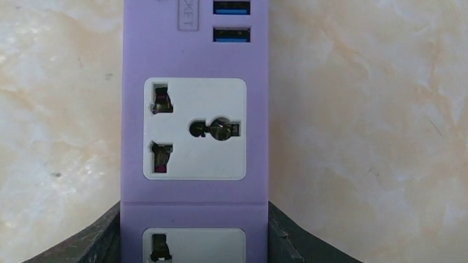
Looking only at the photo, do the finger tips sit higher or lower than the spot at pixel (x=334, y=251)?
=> higher
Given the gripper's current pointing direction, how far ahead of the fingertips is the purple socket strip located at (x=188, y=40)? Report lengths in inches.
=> 0.8 inches
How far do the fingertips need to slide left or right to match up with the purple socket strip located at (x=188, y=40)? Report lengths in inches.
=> left: 0.1 inches
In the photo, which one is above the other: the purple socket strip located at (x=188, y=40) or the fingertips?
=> the purple socket strip located at (x=188, y=40)
